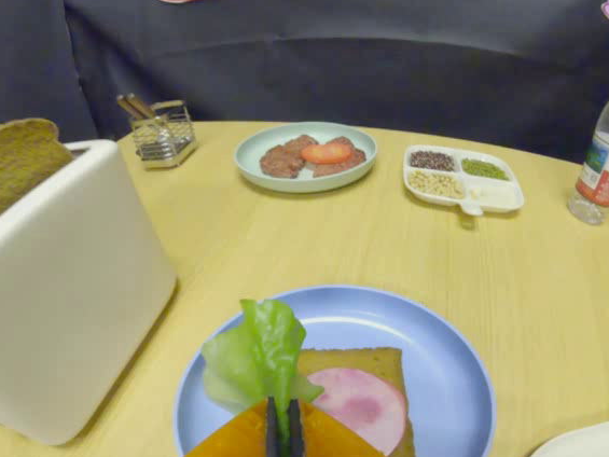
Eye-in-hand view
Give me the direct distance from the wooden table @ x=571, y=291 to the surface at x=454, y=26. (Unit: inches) around 23.4 inches
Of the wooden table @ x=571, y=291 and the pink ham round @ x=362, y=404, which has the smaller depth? the pink ham round
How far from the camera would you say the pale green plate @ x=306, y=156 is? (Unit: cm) around 47.3 centimetres
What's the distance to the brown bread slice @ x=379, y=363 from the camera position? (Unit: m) around 0.206 metres
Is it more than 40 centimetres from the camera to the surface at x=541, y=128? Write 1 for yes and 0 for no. 1
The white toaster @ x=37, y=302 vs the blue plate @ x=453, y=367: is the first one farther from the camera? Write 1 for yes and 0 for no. 0
